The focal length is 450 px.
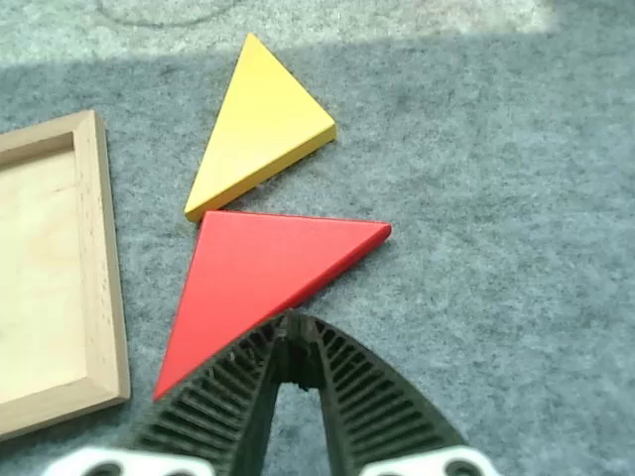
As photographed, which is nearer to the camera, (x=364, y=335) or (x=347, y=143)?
(x=364, y=335)

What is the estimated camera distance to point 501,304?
0.480ft

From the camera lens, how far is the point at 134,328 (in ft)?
0.498

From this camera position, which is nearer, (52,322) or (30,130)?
(52,322)

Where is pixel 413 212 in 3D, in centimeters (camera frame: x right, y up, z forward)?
(3.2, 0.9, 16.3)

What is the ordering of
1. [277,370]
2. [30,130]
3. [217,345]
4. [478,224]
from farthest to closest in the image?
[30,130], [478,224], [217,345], [277,370]

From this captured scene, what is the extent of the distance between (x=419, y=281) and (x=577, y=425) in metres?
0.062

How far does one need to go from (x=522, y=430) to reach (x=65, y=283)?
156 mm

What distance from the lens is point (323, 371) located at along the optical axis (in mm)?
102

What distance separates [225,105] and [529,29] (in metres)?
0.135

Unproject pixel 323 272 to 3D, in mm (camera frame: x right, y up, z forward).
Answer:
(-1, -11, 146)

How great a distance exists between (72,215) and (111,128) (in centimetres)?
4.2

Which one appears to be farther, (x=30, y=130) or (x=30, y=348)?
(x=30, y=130)

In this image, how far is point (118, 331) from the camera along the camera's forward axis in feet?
0.477

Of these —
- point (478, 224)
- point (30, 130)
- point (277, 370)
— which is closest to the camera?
point (277, 370)

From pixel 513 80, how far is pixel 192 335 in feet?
0.521

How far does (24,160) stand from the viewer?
180 millimetres

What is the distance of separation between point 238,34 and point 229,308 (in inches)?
5.14

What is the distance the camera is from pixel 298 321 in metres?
0.116

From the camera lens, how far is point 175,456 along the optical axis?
7.6 centimetres

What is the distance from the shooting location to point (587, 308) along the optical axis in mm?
144

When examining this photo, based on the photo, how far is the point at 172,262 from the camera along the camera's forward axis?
161 millimetres

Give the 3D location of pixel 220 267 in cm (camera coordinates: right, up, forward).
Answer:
(-3.5, -1.0, 15.0)
